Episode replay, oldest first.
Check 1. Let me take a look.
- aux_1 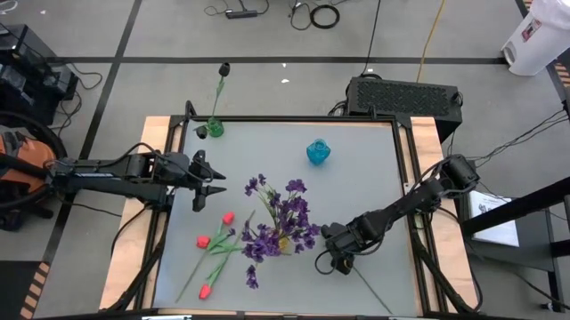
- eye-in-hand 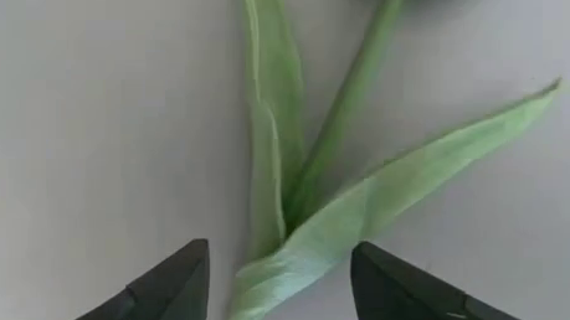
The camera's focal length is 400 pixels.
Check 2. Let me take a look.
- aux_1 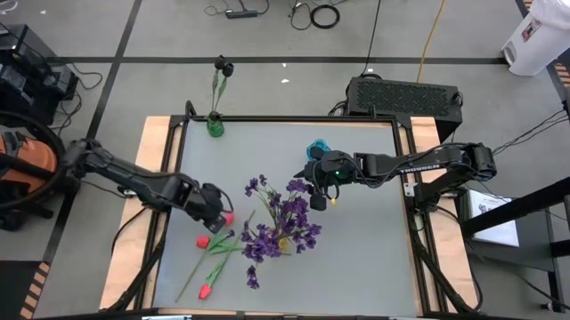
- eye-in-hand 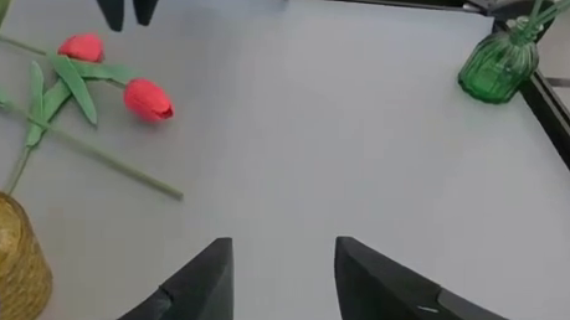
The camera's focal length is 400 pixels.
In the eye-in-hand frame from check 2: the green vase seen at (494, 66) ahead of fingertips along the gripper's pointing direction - 34.8 centimeters
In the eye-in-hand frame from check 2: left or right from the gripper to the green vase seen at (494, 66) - right
